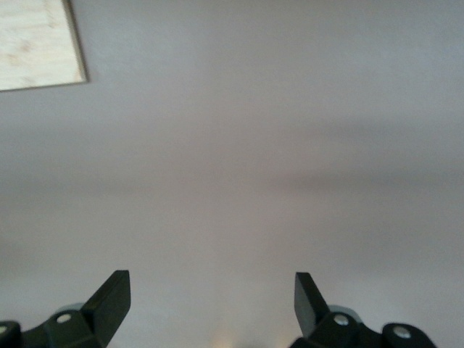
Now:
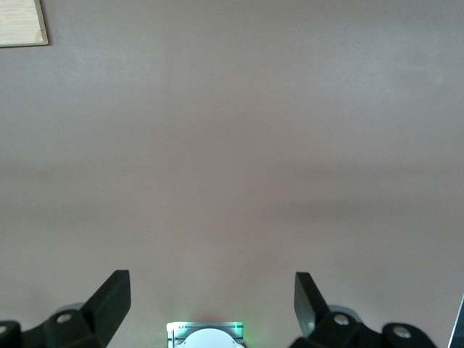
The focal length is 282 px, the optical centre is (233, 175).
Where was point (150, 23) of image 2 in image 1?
[194, 53]
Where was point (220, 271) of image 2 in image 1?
[268, 304]
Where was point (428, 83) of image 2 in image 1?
out of view
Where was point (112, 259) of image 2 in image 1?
[158, 291]
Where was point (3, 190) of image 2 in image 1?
[49, 227]
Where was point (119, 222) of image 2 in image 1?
[164, 257]
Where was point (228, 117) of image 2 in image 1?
[280, 150]
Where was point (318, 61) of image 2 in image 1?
[385, 86]
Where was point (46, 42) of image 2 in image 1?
[84, 80]
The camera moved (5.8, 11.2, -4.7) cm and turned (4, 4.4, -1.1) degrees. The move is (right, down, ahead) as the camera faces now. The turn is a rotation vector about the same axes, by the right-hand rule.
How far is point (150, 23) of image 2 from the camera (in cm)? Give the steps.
Match in image 1: (194, 53)
Lens distortion: small
With the camera's turn undone = (194, 53) rotated by (-4, -4.4, 1.1) degrees = (175, 73)
Parallax in y = 73 − 23 = 50 px
Pixels from centre = 73 − 175 = -102 px
Depth = (focal length × move down − pixels from centre × move ahead) ÷ parallax = (282 × 11.2 − (-102) × (-4.7)) ÷ 50 = (3158.4 − 479.4) ÷ 50 = 2679 ÷ 50 = 53.6 cm
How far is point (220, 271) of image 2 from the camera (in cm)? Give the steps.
Match in image 1: (268, 304)
Lens distortion: small
With the camera's turn undone = (268, 304) rotated by (-4, -4.4, 1.1) degrees = (244, 328)
Parallax in y = 328 − 271 = 57 px
Pixels from centre = 328 − 175 = 153 px
Depth = (focal length × move down − pixels from centre × move ahead) ÷ parallax = (282 × 11.2 − 153 × (-4.7)) ÷ 57 = (3158.4 − (-719.1)) ÷ 57 = 3877.5 ÷ 57 = 68.0 cm
